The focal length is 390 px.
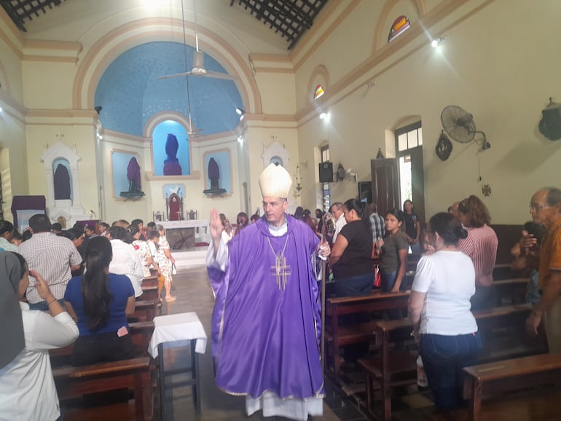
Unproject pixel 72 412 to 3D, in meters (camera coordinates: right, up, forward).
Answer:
(-1.35, -1.31, 2.54)

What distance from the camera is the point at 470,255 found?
3.22 meters

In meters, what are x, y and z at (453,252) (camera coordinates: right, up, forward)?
(0.98, -0.24, 2.23)

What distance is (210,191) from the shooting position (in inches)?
668

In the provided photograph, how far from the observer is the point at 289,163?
14.8m

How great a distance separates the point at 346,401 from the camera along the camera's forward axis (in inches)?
126

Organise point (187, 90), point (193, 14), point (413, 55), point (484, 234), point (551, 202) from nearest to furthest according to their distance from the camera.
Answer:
point (551, 202) < point (484, 234) < point (413, 55) < point (193, 14) < point (187, 90)

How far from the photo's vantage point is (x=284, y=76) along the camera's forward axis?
14930 millimetres

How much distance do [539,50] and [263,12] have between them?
10735 millimetres

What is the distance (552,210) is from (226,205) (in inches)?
592

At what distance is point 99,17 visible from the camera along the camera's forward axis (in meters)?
13.3

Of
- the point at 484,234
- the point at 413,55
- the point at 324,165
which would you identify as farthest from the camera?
the point at 324,165

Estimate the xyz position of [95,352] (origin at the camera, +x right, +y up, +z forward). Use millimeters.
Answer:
(-1227, -941, 2604)

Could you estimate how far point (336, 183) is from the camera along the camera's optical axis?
458 inches

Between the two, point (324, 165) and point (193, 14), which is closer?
point (324, 165)

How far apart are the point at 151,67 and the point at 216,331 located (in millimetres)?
15359

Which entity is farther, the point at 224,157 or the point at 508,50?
the point at 224,157

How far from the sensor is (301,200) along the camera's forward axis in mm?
14469

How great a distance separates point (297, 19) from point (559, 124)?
398 inches

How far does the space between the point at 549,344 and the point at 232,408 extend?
104 inches

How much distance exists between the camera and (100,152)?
14352mm

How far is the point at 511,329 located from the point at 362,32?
8.26 m
